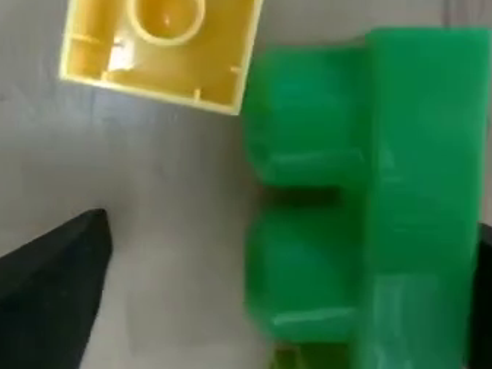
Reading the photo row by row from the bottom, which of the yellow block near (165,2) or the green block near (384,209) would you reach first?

the green block

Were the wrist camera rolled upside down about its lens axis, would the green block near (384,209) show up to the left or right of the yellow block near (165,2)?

left

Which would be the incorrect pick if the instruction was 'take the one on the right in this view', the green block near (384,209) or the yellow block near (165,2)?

the yellow block

